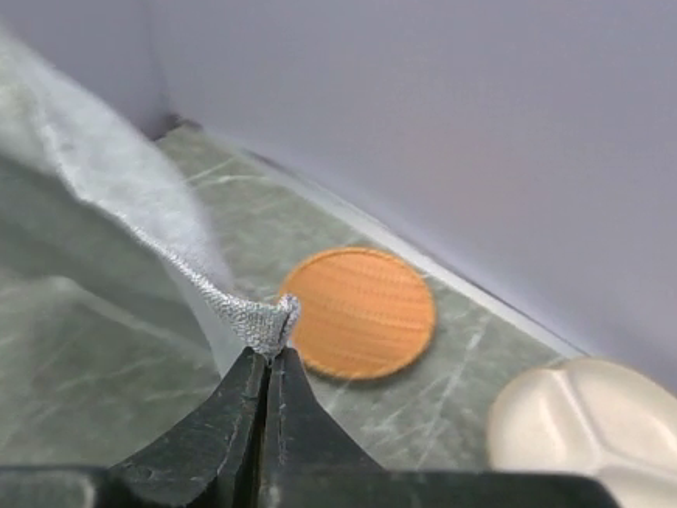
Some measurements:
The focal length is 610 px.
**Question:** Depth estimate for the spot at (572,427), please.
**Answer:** Depth: 60.3 centimetres.

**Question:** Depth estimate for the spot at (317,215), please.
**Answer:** Depth: 81.7 centimetres.

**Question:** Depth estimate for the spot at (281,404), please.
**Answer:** Depth: 10.3 centimetres.

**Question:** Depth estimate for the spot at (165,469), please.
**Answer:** Depth: 7.4 centimetres.

